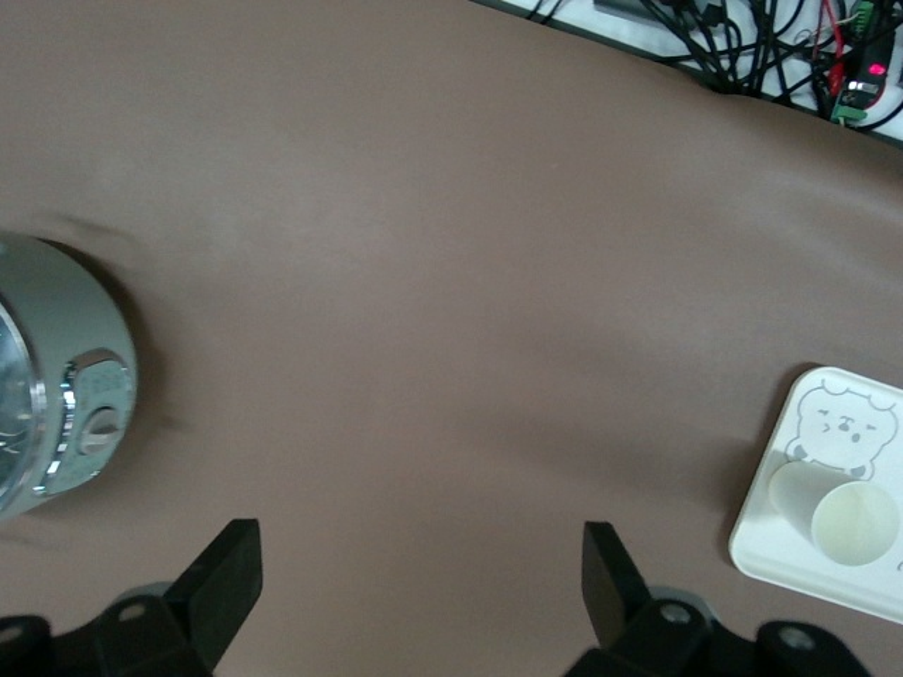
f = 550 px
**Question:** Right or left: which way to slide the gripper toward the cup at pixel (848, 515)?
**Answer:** right

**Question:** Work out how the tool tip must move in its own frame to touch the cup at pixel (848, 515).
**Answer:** 13.2 inches to the right, then 4.1 inches down, then 10.9 inches forward

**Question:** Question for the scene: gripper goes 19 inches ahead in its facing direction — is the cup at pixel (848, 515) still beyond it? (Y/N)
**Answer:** N

